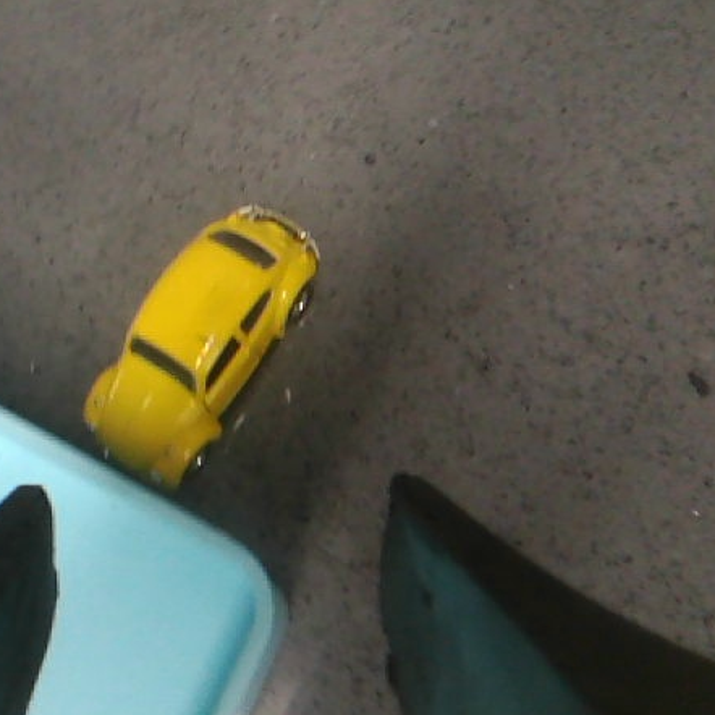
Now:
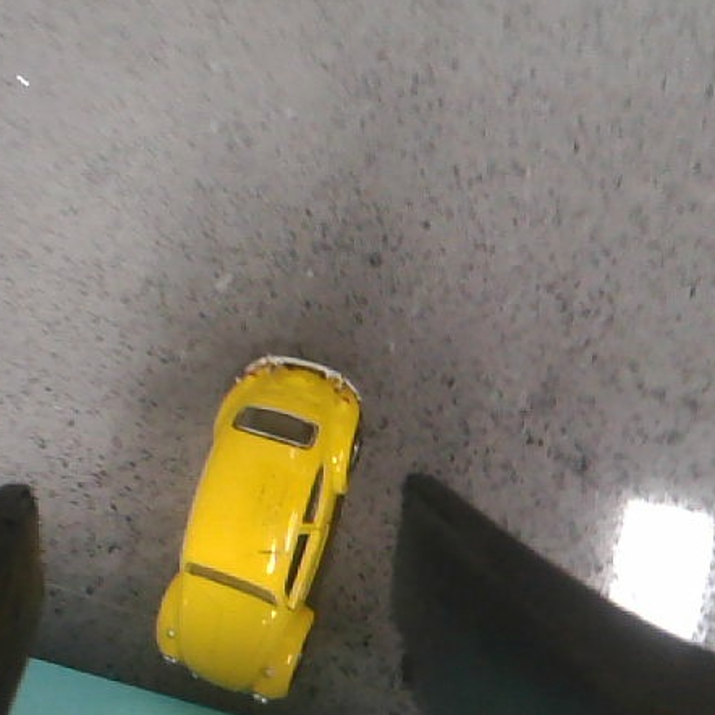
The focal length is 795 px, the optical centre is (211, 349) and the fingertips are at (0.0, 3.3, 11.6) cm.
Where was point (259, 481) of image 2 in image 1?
[215, 278]
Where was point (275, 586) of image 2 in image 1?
[199, 373]
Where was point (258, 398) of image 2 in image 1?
[235, 228]
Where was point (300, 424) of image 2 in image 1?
[262, 253]
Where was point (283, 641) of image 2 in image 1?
[189, 432]
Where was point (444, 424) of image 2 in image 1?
[381, 305]
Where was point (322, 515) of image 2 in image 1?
[257, 335]
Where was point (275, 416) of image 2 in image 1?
[244, 242]
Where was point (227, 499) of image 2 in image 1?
[183, 287]
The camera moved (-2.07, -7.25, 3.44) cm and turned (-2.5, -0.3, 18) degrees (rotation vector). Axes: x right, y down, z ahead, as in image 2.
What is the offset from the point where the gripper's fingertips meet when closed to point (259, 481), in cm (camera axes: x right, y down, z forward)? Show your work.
Match in image 1: (215, 278)
Lens distortion: small
Without the rotation = (215, 278) rotated by (2.5, 0.3, -18) degrees = (191, 245)
Disparity in y = 245 − 481 = -236 px
Pixels from centre = 245 − 349 = -104 px
Depth = (focal length × move down − pixels from centre × move ahead) ÷ disparity = (795 × (-7.25) − (-104) × 3.44) ÷ (-236) = (-5763.75 − (-357.76)) ÷ (-236) = -5405.99 ÷ (-236) = 22.9 cm
Right of the camera = (x − centre x) × depth ÷ focal length = (259 − 211) × 22.9 ÷ 795 = 1.4 cm
Down from the camera = (y − centre y) × depth ÷ focal length = (481 − 349) × 22.9 ÷ 795 = 3.8 cm
Offset = (right, down, depth) − fingertips = (1.4, 3.8, 22.9) − (0.0, 3.3, 11.6) = (1.4, 0.5, 11.3) cm
If I closed now, would that point be between the fingertips? no
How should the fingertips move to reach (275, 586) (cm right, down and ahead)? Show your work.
Match in image 1: (199, 373)
Lens distortion: small
Without the rotation = (199, 373) rotated by (2.5, 0.3, -18) degrees = (206, 341)
Disparity in y = 341 − 586 = -245 px
Pixels from centre = 341 − 349 = -8 px
Depth = (focal length × move down − pixels from centre × move ahead) ÷ disparity = (795 × (-7.25) − (-8) × 3.44) ÷ (-245) = (-5763.75 − (-27.52)) ÷ (-245) = -5736.23 ÷ (-245) = 23.4 cm
Right of the camera = (x − centre x) × depth ÷ focal length = (275 − 211) × 23.4 ÷ 795 = 1.9 cm
Down from the camera = (y − centre y) × depth ÷ focal length = (586 − 349) × 23.4 ÷ 795 = 7.0 cm
Offset = (right, down, depth) − fingertips = (1.9, 7.0, 23.4) − (0.0, 3.3, 11.6) = (1.9, 3.7, 11.8) cm
If I closed now, would that point be between the fingertips? no
